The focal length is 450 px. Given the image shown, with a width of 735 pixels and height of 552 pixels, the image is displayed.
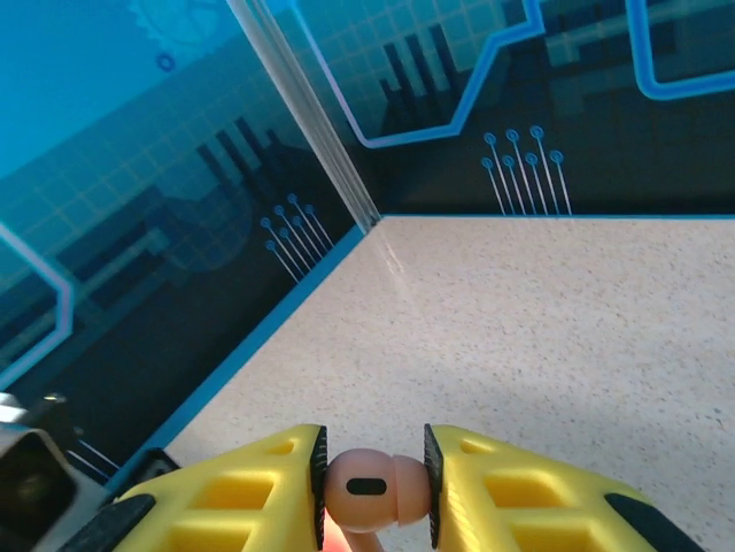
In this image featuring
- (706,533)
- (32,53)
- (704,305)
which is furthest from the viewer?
(32,53)

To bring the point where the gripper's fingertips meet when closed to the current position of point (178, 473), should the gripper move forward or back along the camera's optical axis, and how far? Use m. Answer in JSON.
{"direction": "back", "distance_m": 0.024}

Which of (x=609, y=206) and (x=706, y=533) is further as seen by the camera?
(x=609, y=206)

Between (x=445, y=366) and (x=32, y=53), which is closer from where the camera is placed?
(x=445, y=366)

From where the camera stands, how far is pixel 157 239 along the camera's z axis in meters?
0.707

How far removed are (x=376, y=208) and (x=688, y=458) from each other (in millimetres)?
718

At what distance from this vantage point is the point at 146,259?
0.698 metres

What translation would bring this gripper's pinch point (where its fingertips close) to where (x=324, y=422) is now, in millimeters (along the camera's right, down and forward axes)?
(-57, 141, 463)

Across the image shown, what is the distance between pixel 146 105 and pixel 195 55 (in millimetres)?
118

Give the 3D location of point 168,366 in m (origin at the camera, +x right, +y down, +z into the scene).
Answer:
(-0.331, 0.141, 0.738)

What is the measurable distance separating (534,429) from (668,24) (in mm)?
419

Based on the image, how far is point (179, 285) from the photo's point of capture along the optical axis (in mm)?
737

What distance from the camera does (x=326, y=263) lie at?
0.896m

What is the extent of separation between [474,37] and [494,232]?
274mm

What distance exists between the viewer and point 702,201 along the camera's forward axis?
53.7 cm

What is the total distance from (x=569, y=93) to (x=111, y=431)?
80.4 centimetres

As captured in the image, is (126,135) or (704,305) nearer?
(704,305)

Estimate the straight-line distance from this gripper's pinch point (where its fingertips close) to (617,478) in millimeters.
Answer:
353

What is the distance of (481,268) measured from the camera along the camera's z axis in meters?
0.645

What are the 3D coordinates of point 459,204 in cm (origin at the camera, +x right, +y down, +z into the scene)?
(16.0, -13.5, 79.5)

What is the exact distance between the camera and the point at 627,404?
399 millimetres

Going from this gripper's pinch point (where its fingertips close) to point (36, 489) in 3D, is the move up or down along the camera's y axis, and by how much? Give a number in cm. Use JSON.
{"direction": "down", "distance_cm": 4.0}

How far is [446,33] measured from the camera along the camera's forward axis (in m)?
0.591

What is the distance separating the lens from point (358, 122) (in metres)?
0.813

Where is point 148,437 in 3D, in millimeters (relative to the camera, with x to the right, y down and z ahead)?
(-360, 256, 728)

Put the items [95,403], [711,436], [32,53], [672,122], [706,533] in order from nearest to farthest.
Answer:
[706,533] < [711,436] < [672,122] < [32,53] < [95,403]

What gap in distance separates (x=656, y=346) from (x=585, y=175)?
27.4cm
